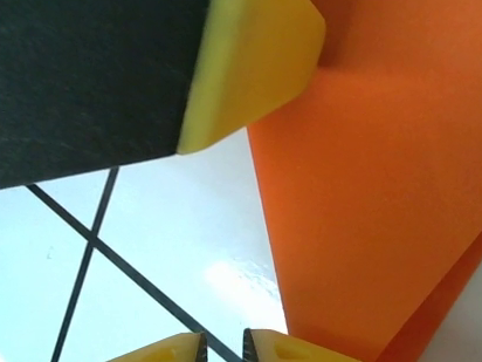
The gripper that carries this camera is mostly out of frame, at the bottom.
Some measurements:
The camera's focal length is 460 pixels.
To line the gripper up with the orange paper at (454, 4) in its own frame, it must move 0.064 m up.
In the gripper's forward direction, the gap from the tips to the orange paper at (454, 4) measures 0.029 m.
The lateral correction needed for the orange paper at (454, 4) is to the right.
